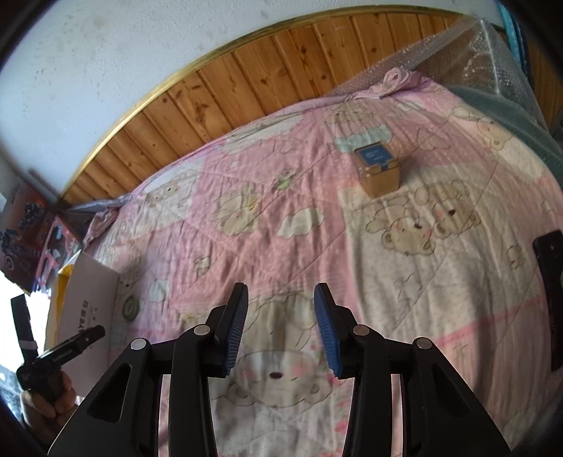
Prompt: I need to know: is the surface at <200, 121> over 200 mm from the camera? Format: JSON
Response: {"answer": true}

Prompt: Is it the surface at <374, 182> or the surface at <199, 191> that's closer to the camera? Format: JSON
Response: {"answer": "surface at <374, 182>"}

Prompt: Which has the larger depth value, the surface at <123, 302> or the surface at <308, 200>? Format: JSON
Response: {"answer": "surface at <123, 302>"}

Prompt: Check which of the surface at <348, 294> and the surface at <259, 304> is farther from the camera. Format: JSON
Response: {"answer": "surface at <259, 304>"}

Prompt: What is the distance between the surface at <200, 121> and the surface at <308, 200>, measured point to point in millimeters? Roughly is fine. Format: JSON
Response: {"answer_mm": 384}

